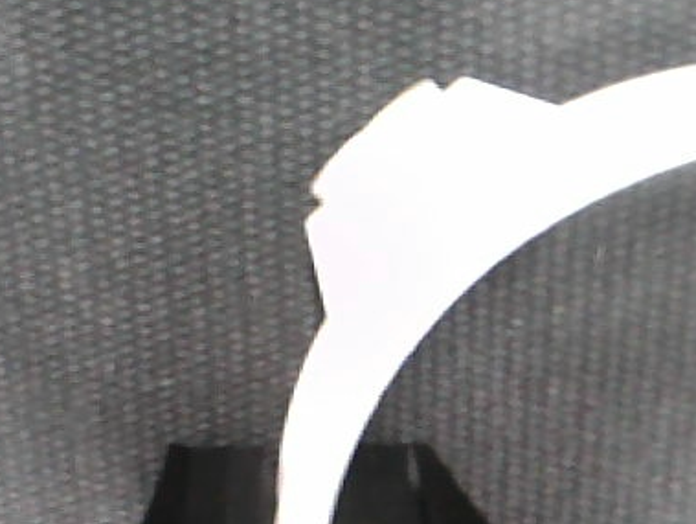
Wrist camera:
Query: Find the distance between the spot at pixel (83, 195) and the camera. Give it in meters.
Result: 0.116
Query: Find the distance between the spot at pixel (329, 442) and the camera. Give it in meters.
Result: 0.101
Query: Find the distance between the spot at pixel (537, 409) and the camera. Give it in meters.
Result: 0.123
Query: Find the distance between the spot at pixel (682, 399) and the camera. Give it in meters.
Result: 0.122
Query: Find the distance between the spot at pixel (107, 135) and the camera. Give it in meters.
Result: 0.113
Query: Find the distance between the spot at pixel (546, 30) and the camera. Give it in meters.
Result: 0.109
